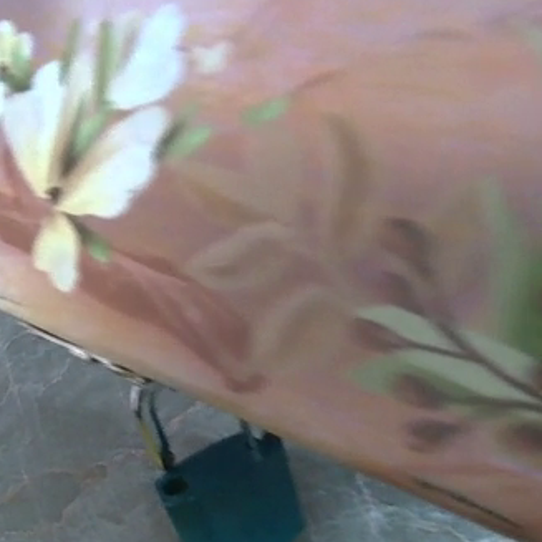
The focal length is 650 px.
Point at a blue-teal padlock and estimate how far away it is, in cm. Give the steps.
Location: (231, 501)
Edge pixels: (157, 492), (285, 456)
Span in pixels = √((285 − 157)² + (492 − 456)²) = 133 px
Physical span ≈ 2.5 cm
Depth = focal length × physical span ÷ span in pixels = 650 × 2.5 ÷ 133 = 12.2 cm
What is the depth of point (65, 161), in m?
0.076
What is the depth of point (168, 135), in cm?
6.8
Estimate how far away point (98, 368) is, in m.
0.192
